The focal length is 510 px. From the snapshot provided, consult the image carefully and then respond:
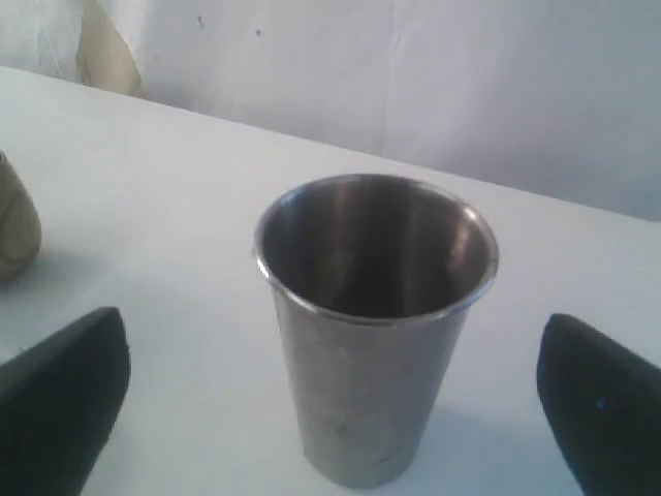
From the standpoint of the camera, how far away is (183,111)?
24.77 inches

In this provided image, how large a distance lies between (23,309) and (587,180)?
487 millimetres

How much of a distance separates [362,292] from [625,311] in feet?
0.654

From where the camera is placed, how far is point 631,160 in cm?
46.9

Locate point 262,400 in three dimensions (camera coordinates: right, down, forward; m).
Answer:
(-0.036, 0.095, 0.277)

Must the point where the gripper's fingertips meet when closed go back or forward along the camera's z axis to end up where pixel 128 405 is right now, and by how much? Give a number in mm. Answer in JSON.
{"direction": "back", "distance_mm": 25}

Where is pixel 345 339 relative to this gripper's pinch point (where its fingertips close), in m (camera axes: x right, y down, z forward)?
(0.003, 0.002, 0.040)

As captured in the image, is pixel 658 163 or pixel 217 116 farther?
pixel 217 116

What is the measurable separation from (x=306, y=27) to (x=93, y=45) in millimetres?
336

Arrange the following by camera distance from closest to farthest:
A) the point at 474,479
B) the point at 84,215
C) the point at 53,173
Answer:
the point at 474,479 → the point at 84,215 → the point at 53,173

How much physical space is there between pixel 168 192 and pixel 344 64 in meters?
0.233

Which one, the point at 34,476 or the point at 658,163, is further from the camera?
the point at 658,163

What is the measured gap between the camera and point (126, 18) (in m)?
0.655

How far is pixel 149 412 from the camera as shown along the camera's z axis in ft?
0.344

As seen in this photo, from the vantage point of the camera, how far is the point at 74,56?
72.8 cm

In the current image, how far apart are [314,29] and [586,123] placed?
28.7 centimetres

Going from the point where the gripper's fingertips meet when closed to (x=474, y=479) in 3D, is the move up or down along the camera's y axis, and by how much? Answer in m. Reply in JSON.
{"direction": "down", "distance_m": 0.086}

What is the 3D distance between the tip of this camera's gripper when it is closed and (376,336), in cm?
3.9

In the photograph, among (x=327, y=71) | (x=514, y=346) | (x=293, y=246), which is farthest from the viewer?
(x=327, y=71)

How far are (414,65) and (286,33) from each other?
150 millimetres

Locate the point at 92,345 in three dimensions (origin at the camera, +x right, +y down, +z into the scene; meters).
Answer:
(-0.042, 0.021, 0.090)

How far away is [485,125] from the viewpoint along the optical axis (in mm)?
512

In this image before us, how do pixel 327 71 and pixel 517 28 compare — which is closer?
pixel 517 28

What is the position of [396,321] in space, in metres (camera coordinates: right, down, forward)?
(0.020, 0.029, 0.154)

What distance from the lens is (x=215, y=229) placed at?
411 millimetres

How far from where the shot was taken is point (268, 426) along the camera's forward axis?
264 millimetres

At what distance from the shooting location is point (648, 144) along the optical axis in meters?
0.456
